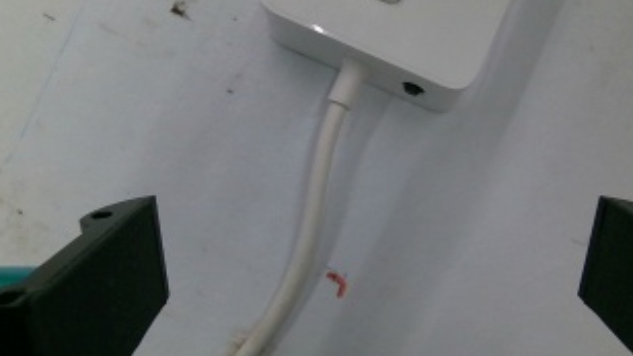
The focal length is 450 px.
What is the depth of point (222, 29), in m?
0.19
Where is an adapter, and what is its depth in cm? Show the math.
Location: (401, 15)
Edge pixels: (274, 36), (494, 36)
Size in pixels = 494 - 274 = 220 px
True size ≈ 8.5 cm
Distance from the camera = focal length × true size / size in pixels = 450 × 8.5 / 220 = 17.4 cm
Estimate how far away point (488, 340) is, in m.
0.18
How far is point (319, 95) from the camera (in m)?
0.19
